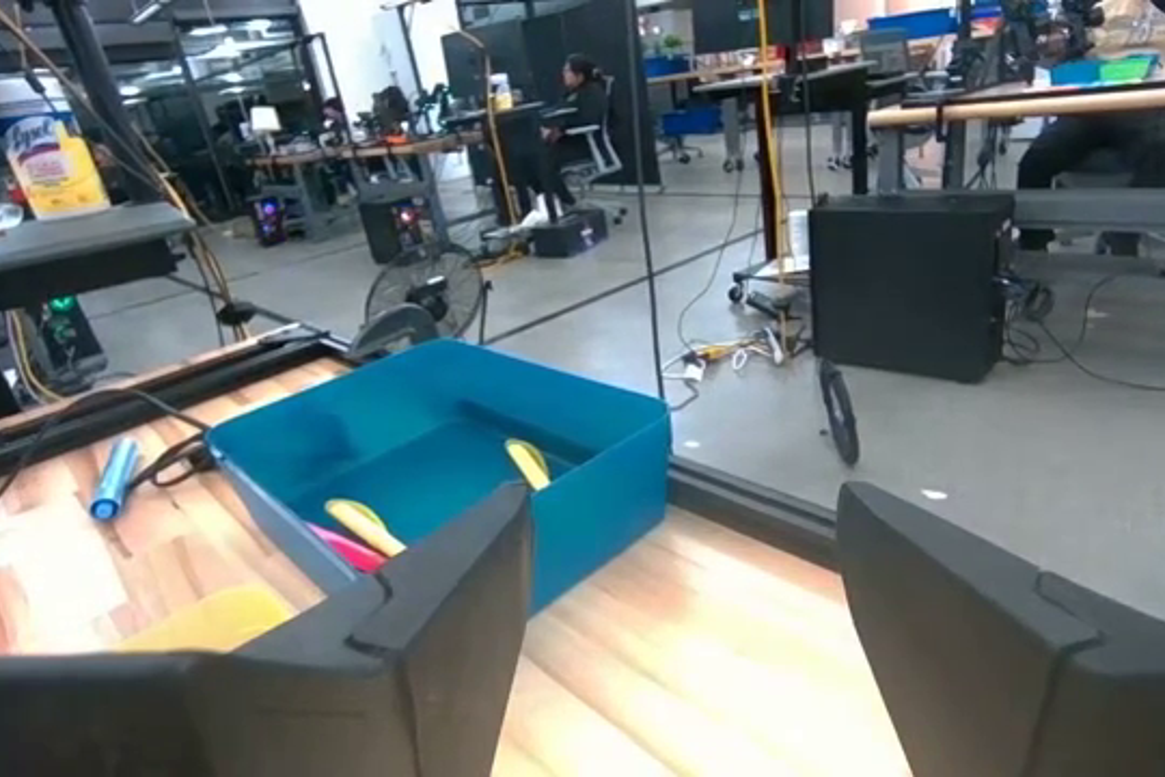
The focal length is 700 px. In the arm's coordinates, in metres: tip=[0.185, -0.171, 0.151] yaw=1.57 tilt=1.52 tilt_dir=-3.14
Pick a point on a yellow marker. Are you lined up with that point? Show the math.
Yellow marker: at (350, 510)
Going straight down, the gripper lands: below the image
Offset right in the image: about -0.199 m
Offset up in the image: about 0.273 m
Image right, in the arm's axes = (cos(yaw), sin(yaw)) = (cos(1.57), sin(1.57)) = (0.001, 1.000)
Image up, in the arm's axes = (-sin(yaw), cos(yaw)) = (-1.000, 0.001)
Move = offset right * image right + offset up * image up = -0.199 * (0.001, 1.000) + 0.273 * (-1.000, 0.001) = (-0.273, -0.199) m
Goal = tip + move = (0.185, -0.171) + (-0.273, -0.199) = (-0.088, -0.370) m
Length of the move = sqrt((-0.273)^2 + (-0.199)^2) = 0.338 m
Lined up (within 0.02 m)? 0.338 >= 0.02, so no
